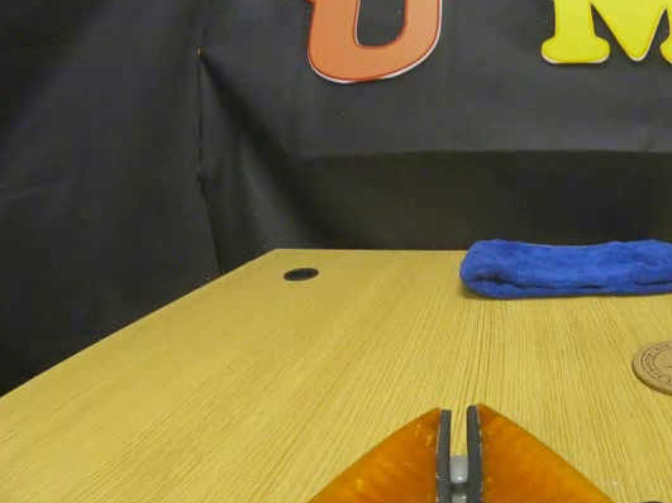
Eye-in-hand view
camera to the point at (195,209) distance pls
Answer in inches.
Somewhere near 33.8 in.

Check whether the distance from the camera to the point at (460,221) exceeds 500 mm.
yes

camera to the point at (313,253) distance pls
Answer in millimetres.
It's about 745 mm away.

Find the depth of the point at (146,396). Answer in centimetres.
Roughly 30.9 cm from the viewpoint.

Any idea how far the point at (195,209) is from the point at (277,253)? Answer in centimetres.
Around 24.4 cm.

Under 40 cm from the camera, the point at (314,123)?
no

